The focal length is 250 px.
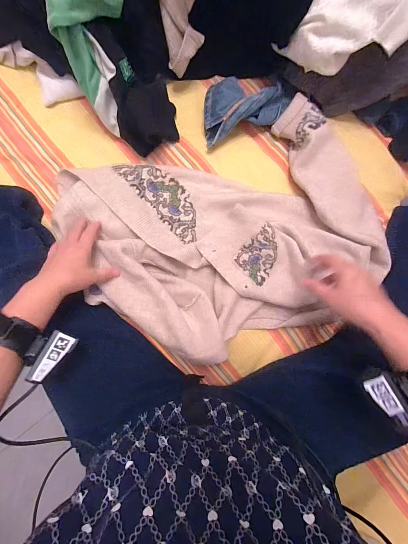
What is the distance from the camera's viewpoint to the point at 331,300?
1.127 ft

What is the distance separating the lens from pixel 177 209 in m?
0.491

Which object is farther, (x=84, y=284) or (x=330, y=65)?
(x=330, y=65)

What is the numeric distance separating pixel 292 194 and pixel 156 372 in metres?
0.441

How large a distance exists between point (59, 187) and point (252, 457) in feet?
1.828

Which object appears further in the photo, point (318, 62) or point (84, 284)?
point (318, 62)

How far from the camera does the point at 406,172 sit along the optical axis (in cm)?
53.9

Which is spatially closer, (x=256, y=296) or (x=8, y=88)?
(x=256, y=296)

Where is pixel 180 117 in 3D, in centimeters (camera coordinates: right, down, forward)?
(-5.1, -33.2, 53.7)

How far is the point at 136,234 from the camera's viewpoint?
45.7 cm

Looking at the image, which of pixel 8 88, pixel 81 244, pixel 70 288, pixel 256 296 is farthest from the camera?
pixel 8 88

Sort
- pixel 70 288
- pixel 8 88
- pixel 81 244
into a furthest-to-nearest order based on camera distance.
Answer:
pixel 8 88, pixel 81 244, pixel 70 288

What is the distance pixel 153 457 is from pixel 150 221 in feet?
1.212

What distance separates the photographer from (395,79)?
453 millimetres

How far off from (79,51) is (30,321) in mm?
432

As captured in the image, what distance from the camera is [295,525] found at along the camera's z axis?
0.625 ft

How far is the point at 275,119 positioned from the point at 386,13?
20.2cm

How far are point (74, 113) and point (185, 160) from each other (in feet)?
0.845

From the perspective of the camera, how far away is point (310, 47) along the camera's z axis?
418 mm

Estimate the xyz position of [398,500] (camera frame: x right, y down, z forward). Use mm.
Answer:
(344, 405, 441)

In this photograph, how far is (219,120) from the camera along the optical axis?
0.482 meters

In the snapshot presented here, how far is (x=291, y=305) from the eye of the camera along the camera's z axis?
1.504ft

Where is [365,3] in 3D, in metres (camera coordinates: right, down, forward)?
(0.247, -0.411, 0.381)
